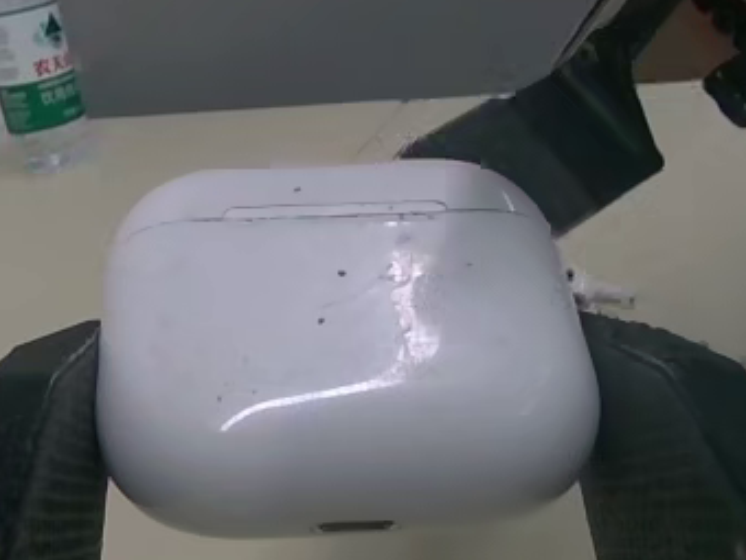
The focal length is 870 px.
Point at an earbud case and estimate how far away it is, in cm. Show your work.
Location: (347, 341)
Edge pixels: (100, 360), (582, 337)
Apparent size = √((582 − 100)² + (360 − 337)²) = 483 px
Actual size ≈ 4.9 cm
Distance = focal length × actual size ÷ apparent size = 870 × 4.9 ÷ 483 = 8.8 cm
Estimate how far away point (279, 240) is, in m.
0.10
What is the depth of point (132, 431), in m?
0.08
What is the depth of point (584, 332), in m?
0.09
